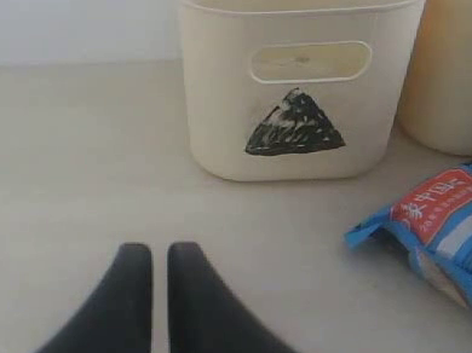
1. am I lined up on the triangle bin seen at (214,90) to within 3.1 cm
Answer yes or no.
No.
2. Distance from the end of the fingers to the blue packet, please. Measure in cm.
25 cm.
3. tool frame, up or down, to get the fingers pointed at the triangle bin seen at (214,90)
Down.
